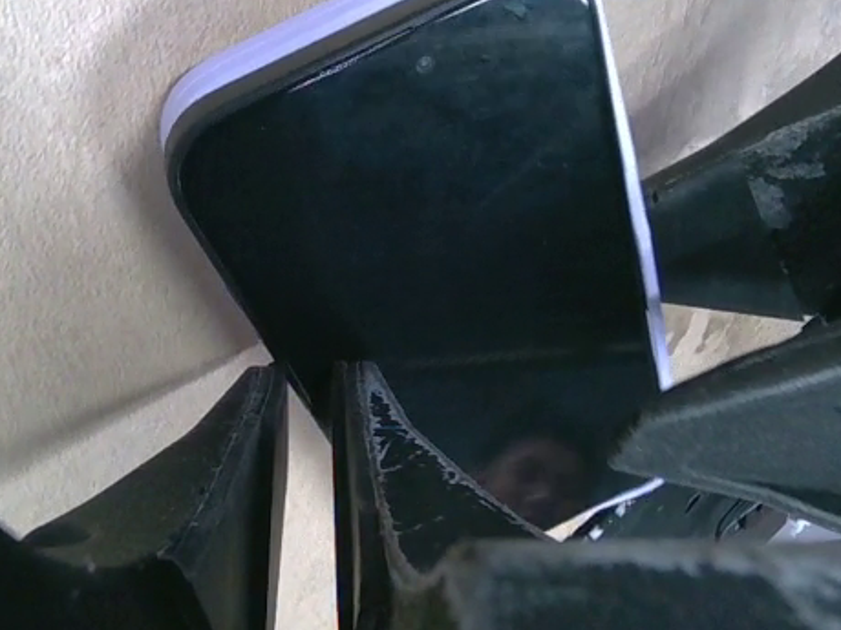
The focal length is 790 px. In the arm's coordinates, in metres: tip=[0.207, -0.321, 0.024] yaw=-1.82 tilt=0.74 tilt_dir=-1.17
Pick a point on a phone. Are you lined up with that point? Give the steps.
Phone: pixel (428, 205)
Spot straight below the gripper: (314, 379)
Error right in the picture: about 0.015 m
Error up in the picture: about 0.036 m
Picture right, in the arm's axes = (cos(yaw), sin(yaw)) = (cos(-1.82), sin(-1.82)) = (-0.247, -0.969)
Picture up, in the arm's axes = (-sin(yaw), cos(yaw)) = (0.969, -0.247)
Move = error right * picture right + error up * picture up = 0.015 * (-0.247, -0.969) + 0.036 * (0.969, -0.247) = (0.031, -0.023) m
New position = tip + move = (0.207, -0.321) + (0.031, -0.023) = (0.238, -0.344) m
Length of the move = sqrt(0.031^2 + (-0.023)^2) = 0.039 m
Lined up (within 0.02 m)? 0.039 >= 0.02, so no
